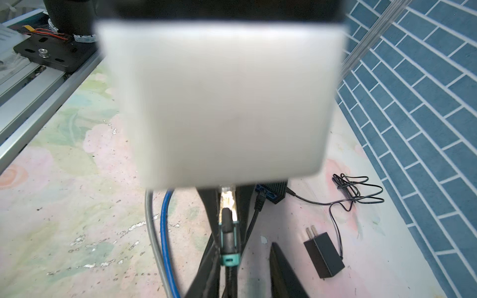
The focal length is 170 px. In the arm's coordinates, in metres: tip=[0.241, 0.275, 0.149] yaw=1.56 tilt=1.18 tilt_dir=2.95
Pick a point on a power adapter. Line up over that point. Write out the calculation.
Power adapter: at (325, 258)
Where the gripper would land: (239, 252)
Gap right in the image ≈ 0.181 m
Gap up in the image ≈ 0.024 m, after correcting for the viewing angle (in raw pixels, the point is below the landing spot)
Image right, in the arm's axes = (cos(yaw), sin(yaw)) = (cos(1.56), sin(1.56)) = (0.011, 1.000)
Image up, in the arm's axes = (-sin(yaw), cos(yaw)) = (-1.000, 0.011)
Move = gap right × image right + gap up × image up = 0.181 × (0.011, 1.000) + 0.024 × (-1.000, 0.011) = (-0.022, 0.181) m
Target = tip + move = (0.241, 0.275) + (-0.022, 0.181) = (0.219, 0.456) m
Distance to move = √((-0.022)² + 0.181²) = 0.182 m
Lined up to begin with (within 0.02 m)? 0.182 ≥ 0.02, so no
